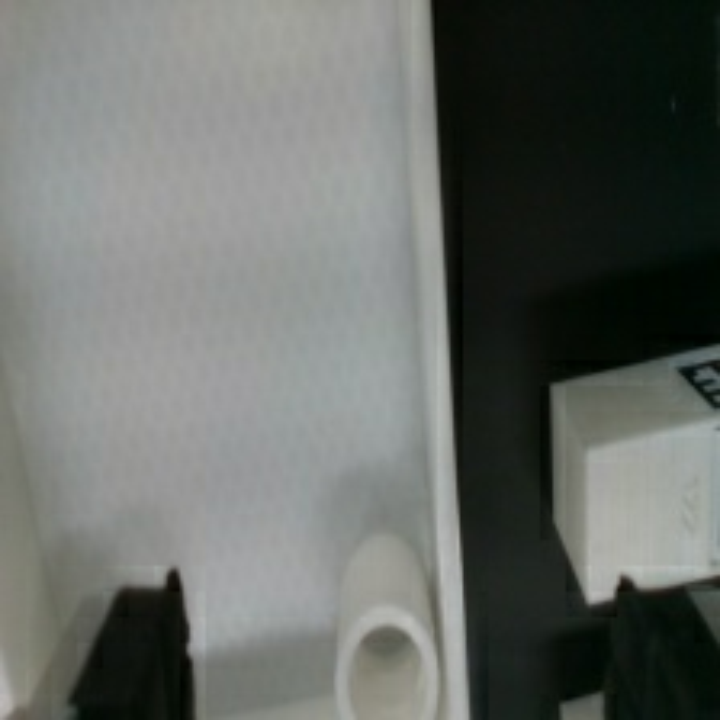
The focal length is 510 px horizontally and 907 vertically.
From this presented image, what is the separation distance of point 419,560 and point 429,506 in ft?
0.042

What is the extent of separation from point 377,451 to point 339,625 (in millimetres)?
36

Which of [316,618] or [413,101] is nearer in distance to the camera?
[413,101]

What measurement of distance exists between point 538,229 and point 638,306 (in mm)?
38

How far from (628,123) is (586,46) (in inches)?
0.79

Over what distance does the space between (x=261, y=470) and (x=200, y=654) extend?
0.050 m

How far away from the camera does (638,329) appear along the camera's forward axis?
0.174m

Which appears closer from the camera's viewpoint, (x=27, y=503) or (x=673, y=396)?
(x=673, y=396)

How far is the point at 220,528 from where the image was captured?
0.184 meters

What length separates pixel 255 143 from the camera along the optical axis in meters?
0.160

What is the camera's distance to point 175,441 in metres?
0.177

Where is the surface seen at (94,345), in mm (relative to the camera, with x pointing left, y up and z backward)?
(91, 2, -171)

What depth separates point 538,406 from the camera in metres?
0.180

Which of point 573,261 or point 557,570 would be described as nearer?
point 573,261

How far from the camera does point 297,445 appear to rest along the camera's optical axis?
0.178 metres

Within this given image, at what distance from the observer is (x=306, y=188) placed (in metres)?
0.162

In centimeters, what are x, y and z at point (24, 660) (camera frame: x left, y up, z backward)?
(11.5, -5.8, -17.1)

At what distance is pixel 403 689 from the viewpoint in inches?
7.00

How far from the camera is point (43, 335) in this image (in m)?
0.170

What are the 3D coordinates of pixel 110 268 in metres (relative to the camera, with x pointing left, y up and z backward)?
(0.083, 0.016, -0.166)

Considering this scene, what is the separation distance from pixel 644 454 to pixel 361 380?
87 mm
